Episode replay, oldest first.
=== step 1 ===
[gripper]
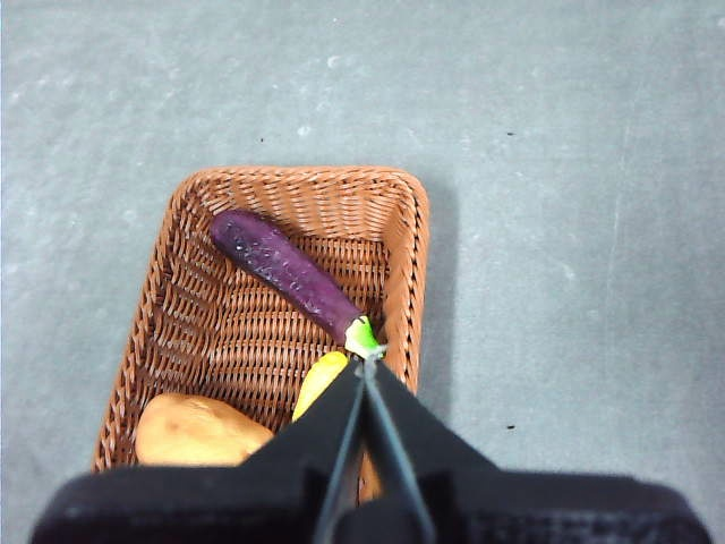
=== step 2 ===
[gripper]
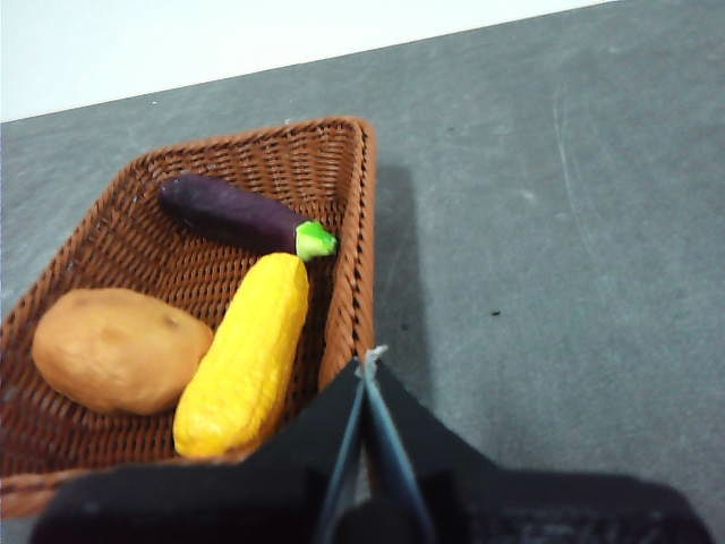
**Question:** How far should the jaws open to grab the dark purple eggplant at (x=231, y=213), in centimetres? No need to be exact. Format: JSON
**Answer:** {"result_cm": 4}

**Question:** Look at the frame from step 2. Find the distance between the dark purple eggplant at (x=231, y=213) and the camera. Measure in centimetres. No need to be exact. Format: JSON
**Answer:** {"result_cm": 34}

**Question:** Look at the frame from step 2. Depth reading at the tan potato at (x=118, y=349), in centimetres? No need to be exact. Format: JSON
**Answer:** {"result_cm": 23}

